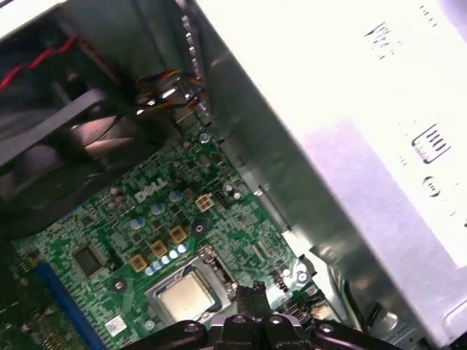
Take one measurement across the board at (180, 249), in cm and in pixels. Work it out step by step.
Physical size ≈ 16.1 cm
Endpoints: (85, 316), (256, 197)
Apparent size = √((256 − 85)² + (316 − 197)²) = 208 px
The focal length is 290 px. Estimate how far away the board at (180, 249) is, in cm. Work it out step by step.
Distance from the camera = focal length × physical size ÷ apparent size = 290 × 16.1 ÷ 208 = 22.4 cm
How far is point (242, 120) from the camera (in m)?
0.137
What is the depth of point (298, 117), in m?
0.088
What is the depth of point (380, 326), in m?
0.238
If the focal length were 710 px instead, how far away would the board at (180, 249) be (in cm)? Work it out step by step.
Distance from the camera = focal length × physical size ÷ apparent size = 710 × 16.1 ÷ 208 = 55.0 cm
